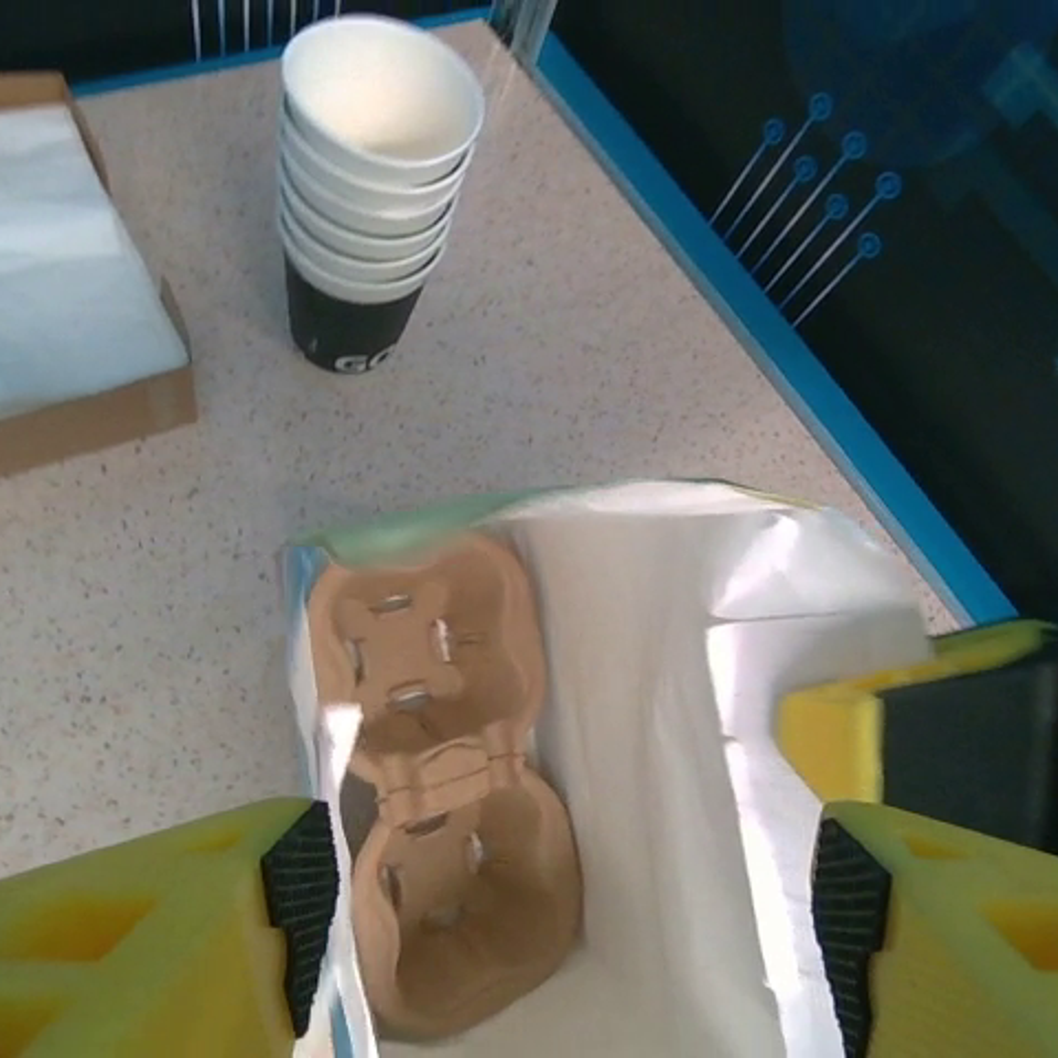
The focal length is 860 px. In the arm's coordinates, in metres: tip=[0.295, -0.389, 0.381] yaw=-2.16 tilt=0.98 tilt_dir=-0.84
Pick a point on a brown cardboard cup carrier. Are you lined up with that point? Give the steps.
Brown cardboard cup carrier: pixel (437, 772)
Where the gripper would land if it went straight down: (299, 926)
Error right in the picture ~ 0.042 m
Error up in the picture ~ 0.058 m
Picture right, in the arm's axes = (cos(yaw), sin(yaw)) = (cos(-2.16), sin(-2.16)) = (-0.556, -0.831)
Picture up, in the arm's axes = (-sin(yaw), cos(yaw)) = (0.831, -0.556)
Move = error right * picture right + error up * picture up = 0.042 * (-0.556, -0.831) + 0.058 * (0.831, -0.556) = (0.025, -0.067) m
Goal = tip + move = (0.295, -0.389) + (0.025, -0.067) = (0.320, -0.456) m
Distance to move = sqrt(0.025**2 + (-0.067)**2) = 0.072 m
Lined up (within 0.02 m)? 0.072 >= 0.02, so no
